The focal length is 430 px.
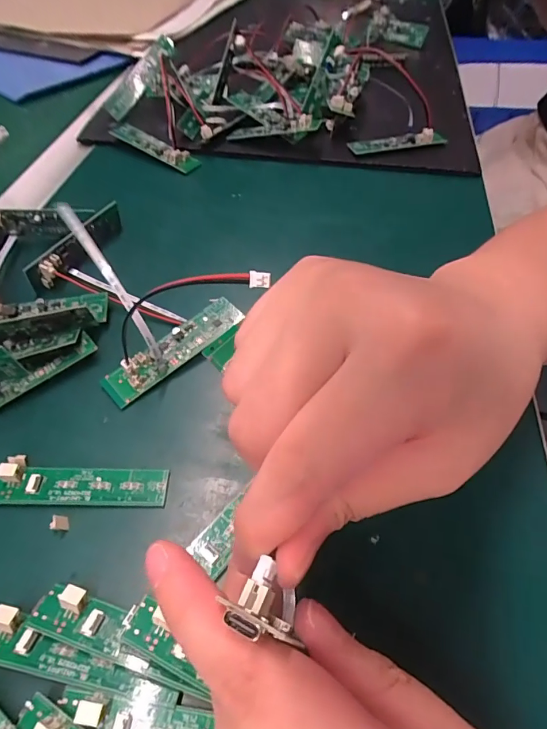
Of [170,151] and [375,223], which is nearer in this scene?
[375,223]

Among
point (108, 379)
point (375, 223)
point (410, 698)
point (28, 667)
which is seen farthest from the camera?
point (375, 223)

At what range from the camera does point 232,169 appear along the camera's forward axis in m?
0.378

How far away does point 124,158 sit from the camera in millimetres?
381

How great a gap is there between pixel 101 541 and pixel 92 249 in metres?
0.140

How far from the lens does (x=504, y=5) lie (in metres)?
2.024

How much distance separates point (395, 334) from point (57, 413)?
0.644ft

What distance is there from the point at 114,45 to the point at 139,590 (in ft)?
1.976

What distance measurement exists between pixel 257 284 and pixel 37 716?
166 mm

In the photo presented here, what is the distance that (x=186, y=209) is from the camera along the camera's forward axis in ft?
1.122

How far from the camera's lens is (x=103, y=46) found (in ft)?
1.724

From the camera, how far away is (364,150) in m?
0.376

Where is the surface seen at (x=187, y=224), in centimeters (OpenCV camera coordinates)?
(-6.7, -10.9, 33.2)

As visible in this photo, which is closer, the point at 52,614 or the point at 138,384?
the point at 52,614

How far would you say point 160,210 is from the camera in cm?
33.9

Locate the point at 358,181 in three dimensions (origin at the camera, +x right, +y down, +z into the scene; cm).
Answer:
(7.2, -15.5, 36.2)

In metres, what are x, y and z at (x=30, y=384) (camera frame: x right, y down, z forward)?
(-0.130, 0.011, 0.229)

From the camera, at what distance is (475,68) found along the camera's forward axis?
1025 millimetres

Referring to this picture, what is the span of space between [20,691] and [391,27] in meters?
0.715

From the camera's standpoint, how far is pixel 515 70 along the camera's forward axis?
1052 millimetres

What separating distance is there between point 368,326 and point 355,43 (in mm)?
566

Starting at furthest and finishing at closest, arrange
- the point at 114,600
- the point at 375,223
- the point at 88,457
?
the point at 375,223 → the point at 88,457 → the point at 114,600

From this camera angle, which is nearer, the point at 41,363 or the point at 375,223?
the point at 41,363
